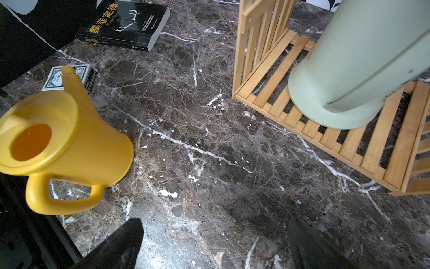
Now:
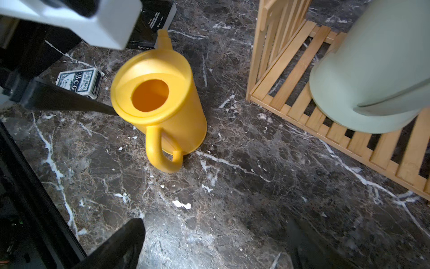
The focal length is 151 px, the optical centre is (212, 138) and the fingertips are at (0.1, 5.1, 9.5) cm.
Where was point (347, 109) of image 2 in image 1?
[319, 107]
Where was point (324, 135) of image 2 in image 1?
[300, 130]
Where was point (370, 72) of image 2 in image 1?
[333, 73]
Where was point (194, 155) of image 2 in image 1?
[182, 148]
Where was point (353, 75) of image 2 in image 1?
[322, 75]
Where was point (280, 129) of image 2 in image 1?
[262, 126]
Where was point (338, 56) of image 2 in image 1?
[311, 59]
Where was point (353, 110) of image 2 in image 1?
[324, 108]
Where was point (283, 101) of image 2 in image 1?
[265, 100]
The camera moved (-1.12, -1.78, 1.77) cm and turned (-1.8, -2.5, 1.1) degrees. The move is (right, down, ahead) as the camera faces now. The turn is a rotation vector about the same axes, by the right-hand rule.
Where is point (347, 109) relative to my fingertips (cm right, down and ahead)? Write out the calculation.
Match in image 1: (319, 107)
Lens distortion: small
With the camera's turn undone = (319, 107) rotated by (1.8, 2.5, -1.1) degrees = (329, 99)
Disparity in x = 329 - 347 = -18 px
Pixels from centre = 329 - 212 = 117 px
Depth = (focal length · move right - pixels from centre · move ahead) / disparity = (151 · (-1.12) - 117 · 1.77) / (-18) = (-169.12 - 207.09) / (-18) = -376.21 / (-18) = 20.9 cm
Right of the camera ≈ 18.7 cm
Down from the camera ≈ -3.7 cm
Offset = (right, down, depth) - fingertips = (18.7, -3.7, 20.9) - (0.1, 5.1, 9.5) = (18.6, -8.8, 11.4) cm
Is that point where the fingertips would close? no
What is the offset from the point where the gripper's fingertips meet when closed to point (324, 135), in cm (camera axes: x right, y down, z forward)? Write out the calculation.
Match in image 1: (300, 130)
Lens distortion: small
With the camera's turn undone = (300, 130) rotated by (1.8, 2.5, -1.1) degrees = (309, 123)
Disparity in x = 309 - 324 = -15 px
Pixels from centre = 309 - 212 = 97 px
Depth = (focal length · move right - pixels from centre · move ahead) / disparity = (151 · (-1.12) - 97 · 1.77) / (-15) = (-169.12 - 171.69) / (-15) = -340.81 / (-15) = 22.7 cm
Right of the camera = (x - centre x) · depth / focal length = (324 - 212) · 22.7 / 151 = 16.8 cm
Down from the camera = (y - centre y) · depth / focal length = (135 - 138) · 22.7 / 151 = -0.5 cm
Offset = (right, down, depth) - fingertips = (16.8, -0.5, 22.7) - (0.1, 5.1, 9.5) = (16.7, -5.6, 13.2) cm
Is that point where the fingertips would close? no
